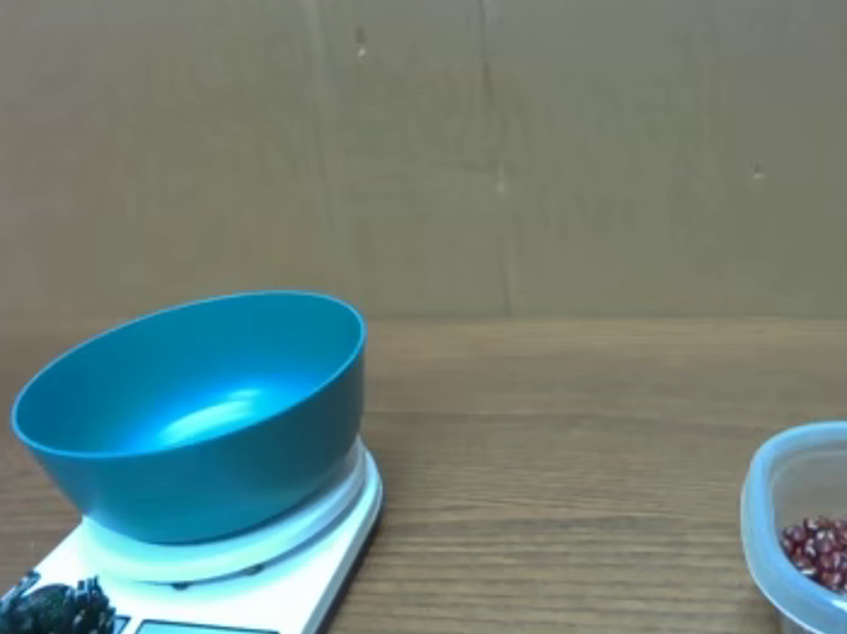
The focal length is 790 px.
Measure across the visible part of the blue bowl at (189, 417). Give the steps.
Physical span ≈ 13.6 cm
Opposite edges: (48, 472), (360, 368)
Apparent span = √((360 − 48)² + (472 − 368)²) = 329 px
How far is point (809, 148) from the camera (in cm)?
54.3
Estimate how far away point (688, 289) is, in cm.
60.7
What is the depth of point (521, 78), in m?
0.575
